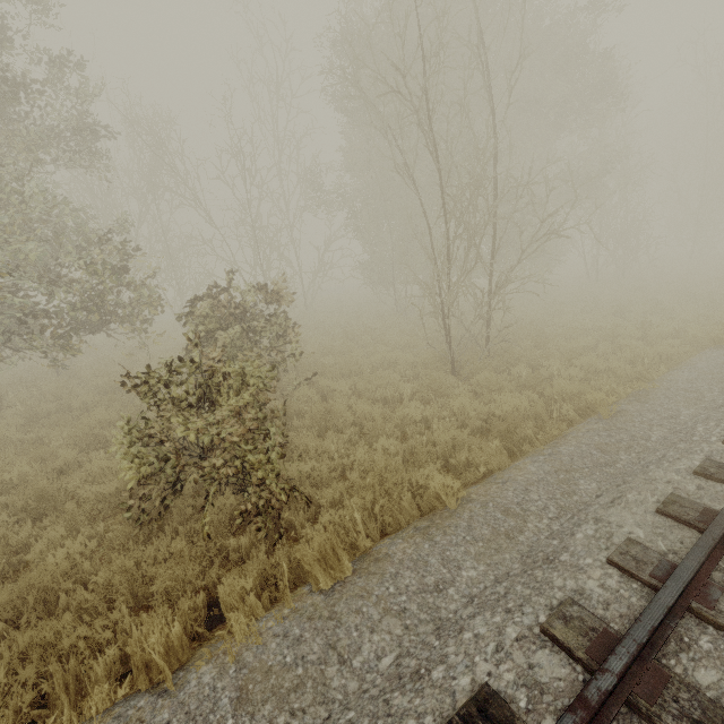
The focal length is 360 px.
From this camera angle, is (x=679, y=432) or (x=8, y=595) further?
(x=679, y=432)

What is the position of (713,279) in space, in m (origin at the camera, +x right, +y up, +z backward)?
(17.12, 4.00, -17.64)

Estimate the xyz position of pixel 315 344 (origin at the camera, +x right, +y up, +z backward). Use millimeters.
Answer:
(-1835, 685, -14148)

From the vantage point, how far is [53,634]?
142 inches

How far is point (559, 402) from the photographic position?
717cm

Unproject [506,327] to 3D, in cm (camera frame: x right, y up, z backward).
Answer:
(333, 80, -837)

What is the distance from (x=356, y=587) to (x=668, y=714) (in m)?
2.24

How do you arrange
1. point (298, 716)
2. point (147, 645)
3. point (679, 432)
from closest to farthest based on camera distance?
1. point (298, 716)
2. point (147, 645)
3. point (679, 432)

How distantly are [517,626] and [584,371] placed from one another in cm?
731

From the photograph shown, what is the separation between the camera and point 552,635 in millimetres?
2602

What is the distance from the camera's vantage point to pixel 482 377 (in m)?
8.28

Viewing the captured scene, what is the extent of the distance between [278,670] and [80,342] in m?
8.70

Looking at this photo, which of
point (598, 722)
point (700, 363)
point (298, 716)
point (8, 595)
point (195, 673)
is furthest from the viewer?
point (700, 363)

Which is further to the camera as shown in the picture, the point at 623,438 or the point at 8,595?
the point at 623,438

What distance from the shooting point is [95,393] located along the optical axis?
10.6m

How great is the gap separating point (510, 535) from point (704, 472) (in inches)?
94.8

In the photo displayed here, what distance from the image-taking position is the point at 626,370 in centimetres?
838

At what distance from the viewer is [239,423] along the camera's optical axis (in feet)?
15.4

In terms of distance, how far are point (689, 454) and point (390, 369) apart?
6.47 metres

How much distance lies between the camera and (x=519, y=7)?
54.0 ft

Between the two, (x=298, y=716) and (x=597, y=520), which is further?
(x=597, y=520)

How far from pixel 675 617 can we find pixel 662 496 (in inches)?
64.8

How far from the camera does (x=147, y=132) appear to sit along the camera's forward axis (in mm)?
14914
